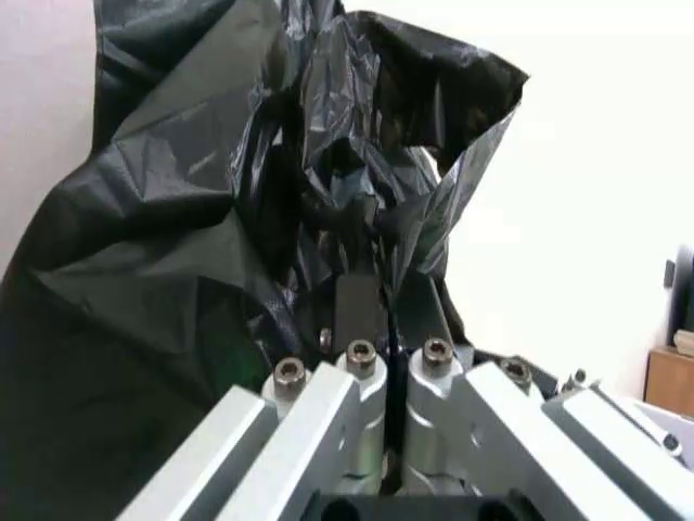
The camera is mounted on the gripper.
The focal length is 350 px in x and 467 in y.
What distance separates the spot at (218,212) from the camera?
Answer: 0.155 meters.
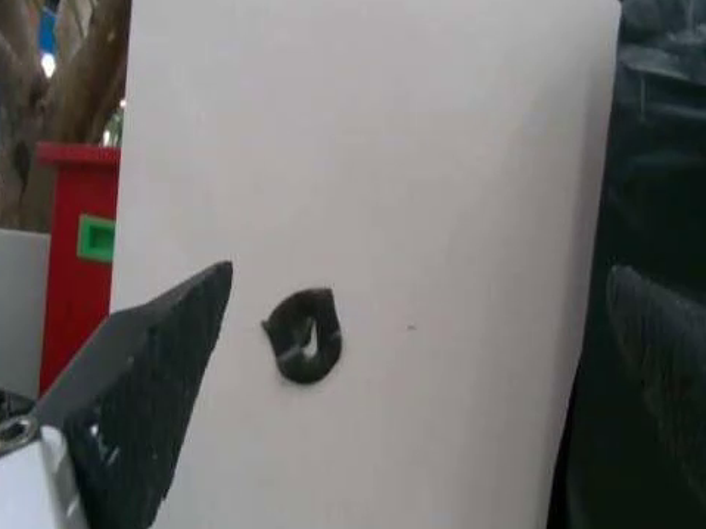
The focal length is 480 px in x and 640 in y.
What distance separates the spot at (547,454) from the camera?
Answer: 0.479 meters.
